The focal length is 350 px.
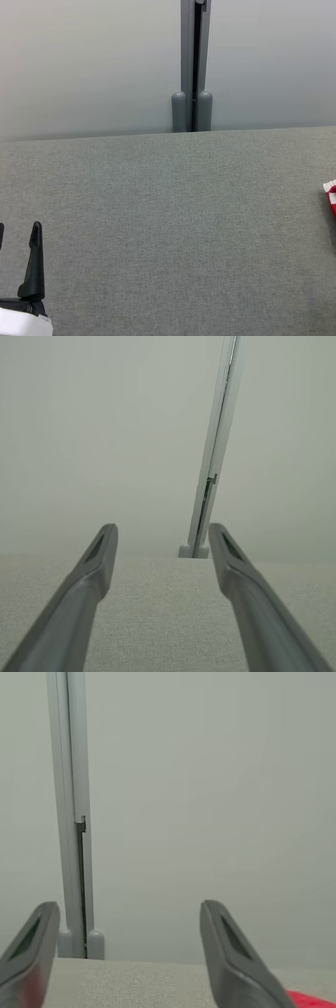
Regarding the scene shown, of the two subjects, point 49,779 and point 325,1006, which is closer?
point 325,1006

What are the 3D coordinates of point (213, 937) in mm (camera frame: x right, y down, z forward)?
(11, 25, 90)

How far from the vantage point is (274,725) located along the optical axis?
0.662 meters

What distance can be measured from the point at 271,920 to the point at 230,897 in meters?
0.102

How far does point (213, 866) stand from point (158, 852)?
115 mm

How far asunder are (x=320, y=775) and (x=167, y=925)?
42.4 centimetres

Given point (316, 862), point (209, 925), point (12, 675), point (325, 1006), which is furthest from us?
point (316, 862)

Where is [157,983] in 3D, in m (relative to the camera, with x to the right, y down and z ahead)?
(-0.013, 0.170, 0.408)

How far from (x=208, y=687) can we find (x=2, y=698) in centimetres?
38.1

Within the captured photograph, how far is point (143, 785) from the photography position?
684mm

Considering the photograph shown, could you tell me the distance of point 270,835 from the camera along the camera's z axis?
0.716 meters

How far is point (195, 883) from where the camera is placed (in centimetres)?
74.0

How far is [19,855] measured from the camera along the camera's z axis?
27.95 inches

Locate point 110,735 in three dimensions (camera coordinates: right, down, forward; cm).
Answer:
(-11.1, -19.9, 65.7)

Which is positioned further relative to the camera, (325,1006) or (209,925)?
(325,1006)

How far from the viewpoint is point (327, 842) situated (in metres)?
0.721

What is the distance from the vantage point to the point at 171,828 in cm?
70.8

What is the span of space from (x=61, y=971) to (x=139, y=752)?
424mm

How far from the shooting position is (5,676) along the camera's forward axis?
61.6cm

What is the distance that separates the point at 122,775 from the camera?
0.678 meters

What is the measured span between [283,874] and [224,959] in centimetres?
69.2

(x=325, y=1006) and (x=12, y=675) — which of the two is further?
(x=12, y=675)

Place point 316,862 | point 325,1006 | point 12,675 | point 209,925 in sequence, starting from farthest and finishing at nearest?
point 316,862 → point 12,675 → point 325,1006 → point 209,925
